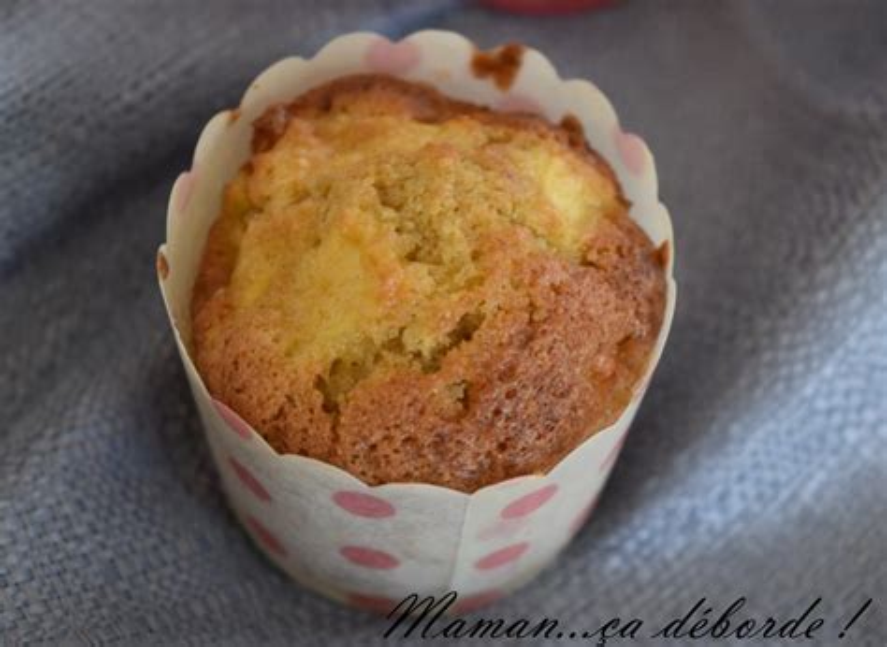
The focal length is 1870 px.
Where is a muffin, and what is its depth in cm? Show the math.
Pixel: (423, 288)
Endpoints: (203, 255), (659, 326)
Apparent span = sqrt((659 - 203)^2 + (326 - 255)^2) = 461 px
Real span ≈ 5.9 cm
Depth = focal length * real span / apparent span = 1870 * 5.9 / 461 = 23.9 cm
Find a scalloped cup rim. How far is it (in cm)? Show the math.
Pixel: (457, 42)
Endpoints: (169, 202), (674, 288)
Apparent span = sqrt((674 - 169)^2 + (288 - 202)^2) = 512 px
Real span ≈ 7.2 cm
Depth = focal length * real span / apparent span = 1870 * 7.2 / 512 = 26.3 cm
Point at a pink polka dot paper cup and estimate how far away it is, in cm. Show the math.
Pixel: (399, 515)
Endpoints: (382, 610), (410, 38)
Apparent span = sqrt((410 - 382)^2 + (610 - 38)^2) = 573 px
Real span ≈ 7.7 cm
Depth = focal length * real span / apparent span = 1870 * 7.7 / 573 = 25.1 cm
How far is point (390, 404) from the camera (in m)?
0.23
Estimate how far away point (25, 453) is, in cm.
25.8
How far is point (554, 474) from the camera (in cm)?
23.4
